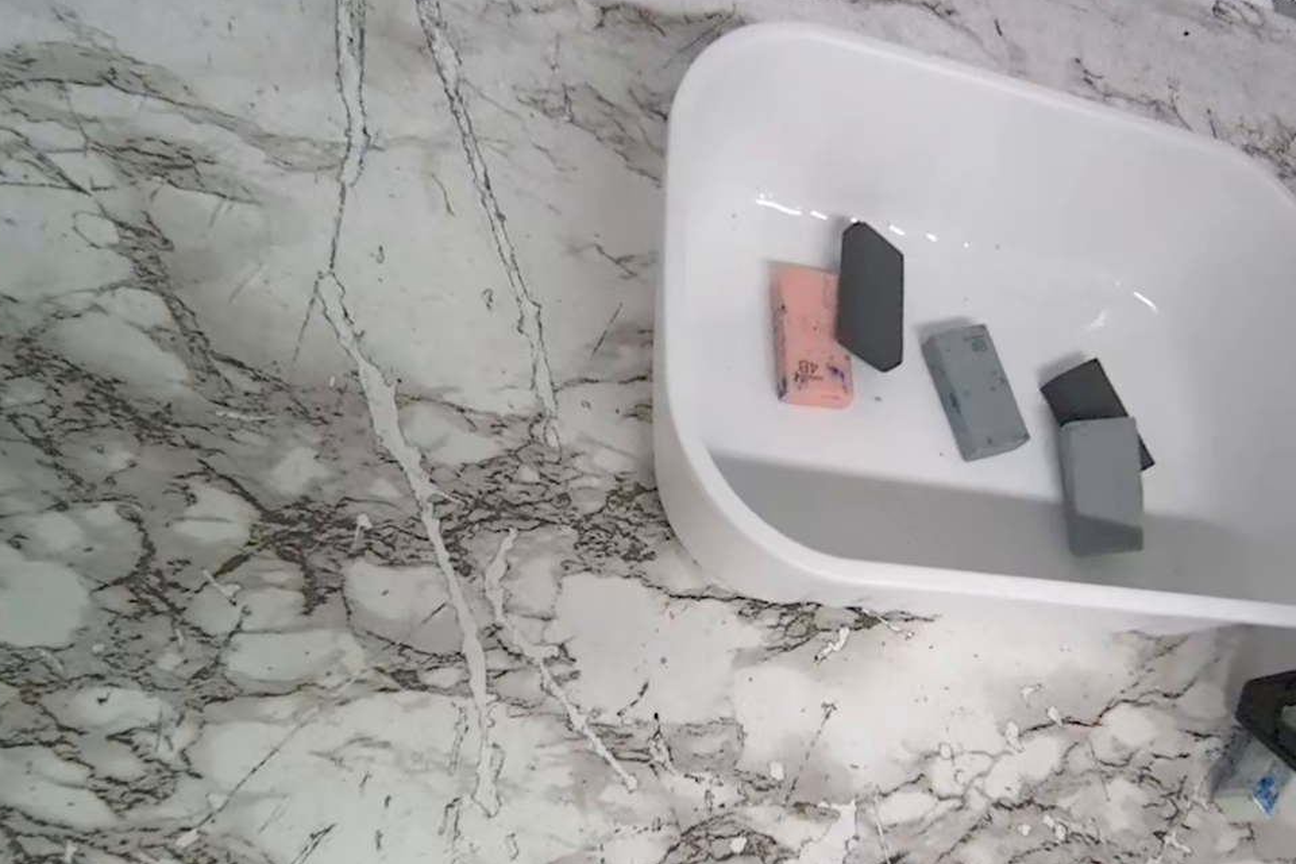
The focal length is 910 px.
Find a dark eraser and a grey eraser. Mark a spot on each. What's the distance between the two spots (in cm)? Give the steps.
Dark eraser: pixel (875, 270), depth ≈ 31.0 cm
Grey eraser: pixel (983, 412), depth ≈ 31.5 cm
Difference in the image plane ≈ 5.9 cm
Depth difference = 31.5 − 31.0 = 0.5 cm
Distance = √(difference in the image plane² + depth difference²) = √(5.9² + 0.5²) = 5.9 cm
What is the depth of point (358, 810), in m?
0.23
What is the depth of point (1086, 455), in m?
0.32
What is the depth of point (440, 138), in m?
0.29
